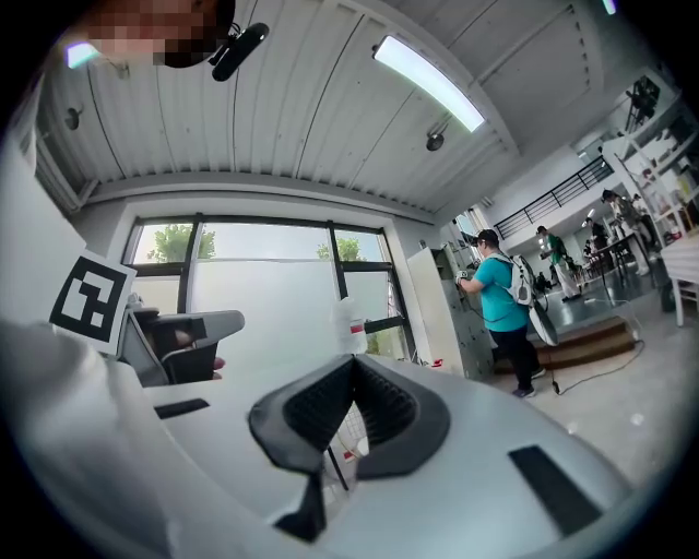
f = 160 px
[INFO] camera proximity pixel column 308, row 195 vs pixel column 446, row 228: pixel column 308, row 195
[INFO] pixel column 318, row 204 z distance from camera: 1.91 m
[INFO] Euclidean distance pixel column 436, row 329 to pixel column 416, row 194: 2.03 m
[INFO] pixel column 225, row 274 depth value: 1.48 m
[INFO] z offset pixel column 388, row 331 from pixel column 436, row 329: 0.40 m
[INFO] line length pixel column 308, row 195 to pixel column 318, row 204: 0.16 m
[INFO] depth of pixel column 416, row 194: 2.40 m
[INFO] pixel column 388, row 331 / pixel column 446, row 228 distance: 2.59 m
